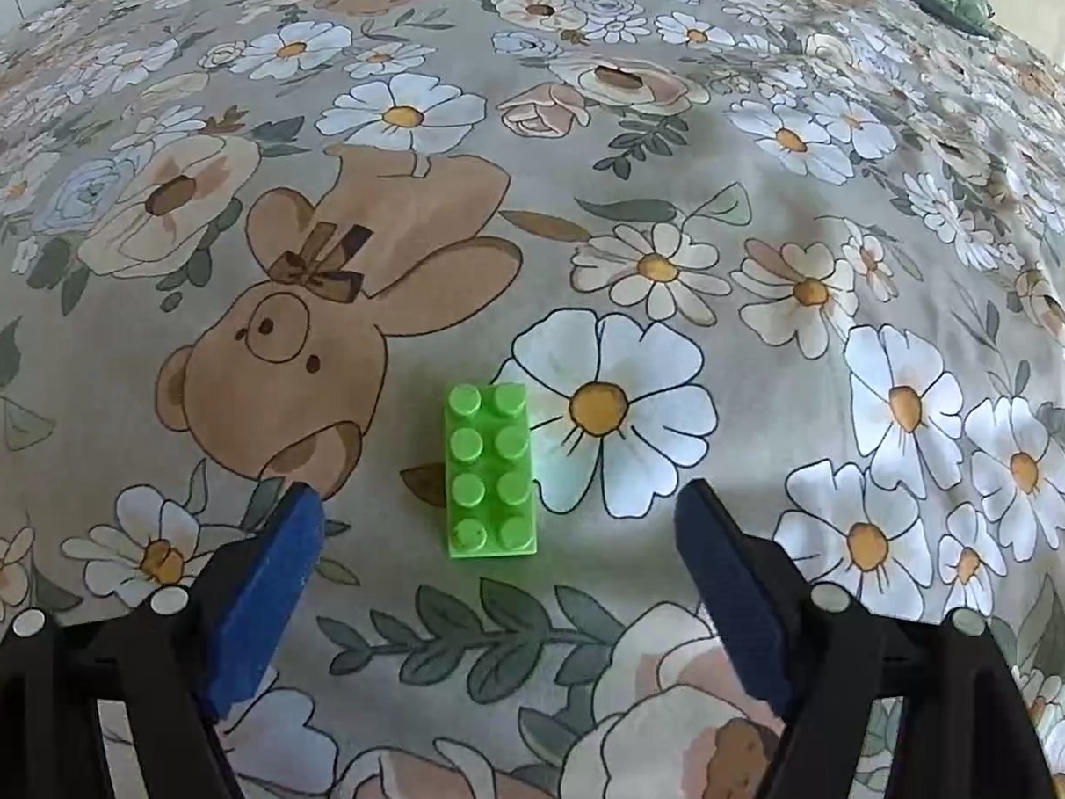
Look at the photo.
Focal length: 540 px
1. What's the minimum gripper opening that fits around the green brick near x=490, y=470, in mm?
About 21 millimeters across.
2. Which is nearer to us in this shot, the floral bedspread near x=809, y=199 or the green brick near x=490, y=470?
The green brick is closer to the camera.
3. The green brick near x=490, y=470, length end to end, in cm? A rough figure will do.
Looks like 4 centimeters.
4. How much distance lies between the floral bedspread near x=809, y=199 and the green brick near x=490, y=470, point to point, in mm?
About 195 millimeters apart.
